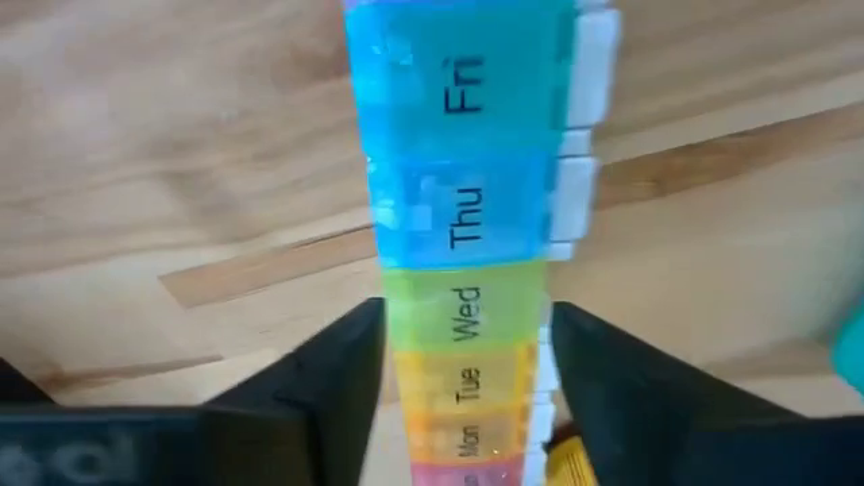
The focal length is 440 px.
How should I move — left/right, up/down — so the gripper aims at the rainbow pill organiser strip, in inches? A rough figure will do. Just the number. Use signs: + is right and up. (+0, +2)
